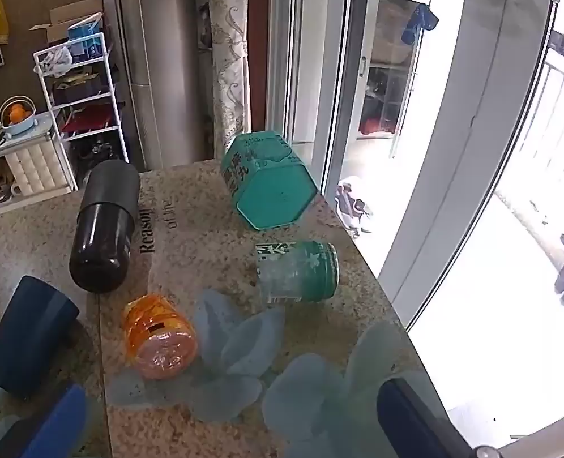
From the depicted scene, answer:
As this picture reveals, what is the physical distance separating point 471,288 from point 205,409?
63.4 centimetres

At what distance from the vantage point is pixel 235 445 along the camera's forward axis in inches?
10.21

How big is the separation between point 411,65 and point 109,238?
1794 mm

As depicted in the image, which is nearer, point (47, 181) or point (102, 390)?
point (102, 390)

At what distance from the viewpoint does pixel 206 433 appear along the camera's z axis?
0.264m

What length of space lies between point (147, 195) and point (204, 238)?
0.131 meters

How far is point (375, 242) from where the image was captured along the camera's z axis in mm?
1497

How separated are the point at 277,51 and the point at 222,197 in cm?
120.6

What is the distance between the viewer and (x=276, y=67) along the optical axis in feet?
4.877

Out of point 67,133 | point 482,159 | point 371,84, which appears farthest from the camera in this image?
point 371,84

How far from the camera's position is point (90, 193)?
0.381m

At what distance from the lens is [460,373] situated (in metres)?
0.736

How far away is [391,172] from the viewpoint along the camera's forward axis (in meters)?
1.939

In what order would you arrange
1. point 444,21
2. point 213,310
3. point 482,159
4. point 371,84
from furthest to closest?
1. point 371,84
2. point 444,21
3. point 482,159
4. point 213,310

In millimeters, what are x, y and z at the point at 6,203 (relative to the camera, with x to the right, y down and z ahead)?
(-1443, -197, 1429)

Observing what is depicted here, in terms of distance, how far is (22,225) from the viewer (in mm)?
434

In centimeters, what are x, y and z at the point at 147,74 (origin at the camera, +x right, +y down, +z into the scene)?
(-57.0, -71.6, 137.4)

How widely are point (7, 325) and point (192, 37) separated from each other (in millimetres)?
1512

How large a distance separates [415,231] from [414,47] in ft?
3.554

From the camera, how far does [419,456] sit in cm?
7.6

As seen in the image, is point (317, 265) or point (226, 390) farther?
point (317, 265)

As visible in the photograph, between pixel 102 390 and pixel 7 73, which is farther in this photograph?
pixel 7 73

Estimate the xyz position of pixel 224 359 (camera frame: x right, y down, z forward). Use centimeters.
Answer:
(-5.5, 12.7, 32.1)
